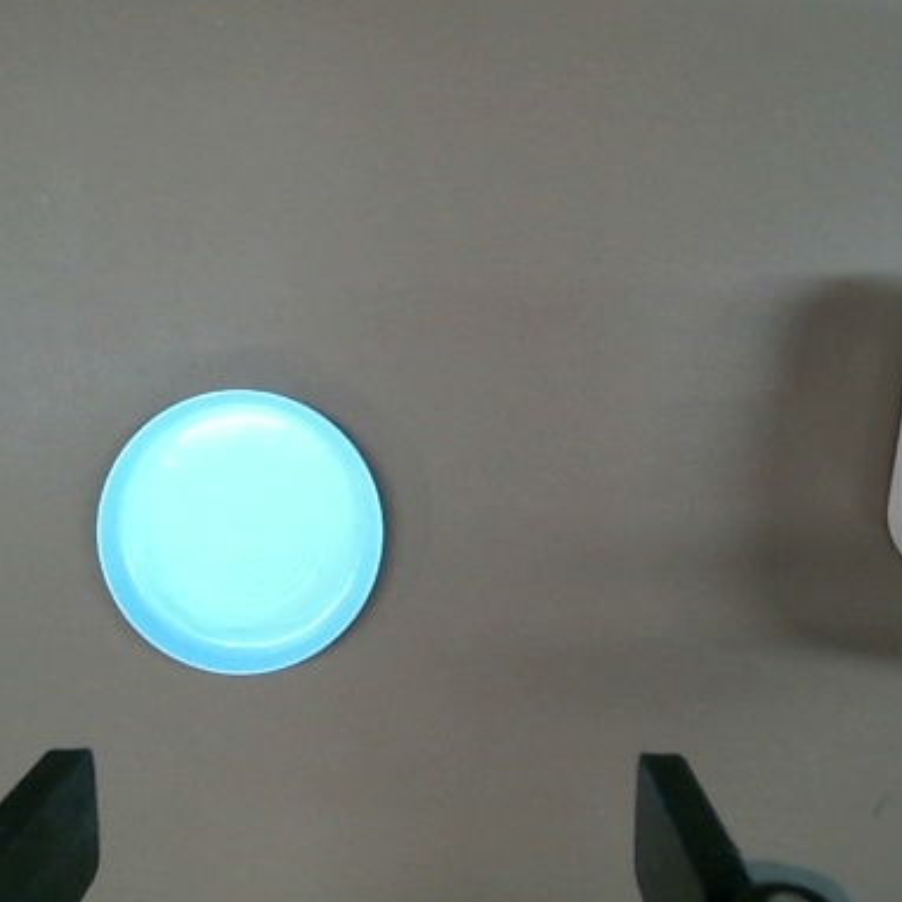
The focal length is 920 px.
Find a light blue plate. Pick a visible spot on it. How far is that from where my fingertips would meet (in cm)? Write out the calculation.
Where the fingertips would meet: at (365, 804), depth ≈ 16.4 cm
Light blue plate: at (239, 525), depth ≈ 61.0 cm
Ahead = object depth - fingertip depth = 61.0 - 16.4 = 44.6 cm
Right of the fingertips ≈ -11.2 cm
Down from the fingertips ≈ -1.8 cm
Straight-line distance = √(ahead² + right² + down²) = √(44.6² + (-11.2)² + (-1.8)²) = 46.0 cm
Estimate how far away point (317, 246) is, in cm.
61.1
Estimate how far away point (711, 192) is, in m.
0.61
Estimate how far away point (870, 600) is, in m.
0.62
